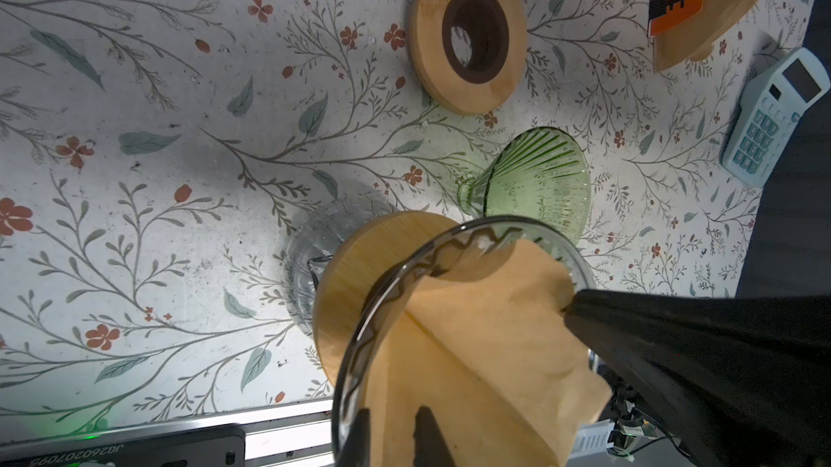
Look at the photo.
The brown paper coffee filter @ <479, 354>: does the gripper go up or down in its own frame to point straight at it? down
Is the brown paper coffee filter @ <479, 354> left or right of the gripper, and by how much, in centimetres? 4.2 right
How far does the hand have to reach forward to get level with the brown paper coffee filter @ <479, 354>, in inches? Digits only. 2.0
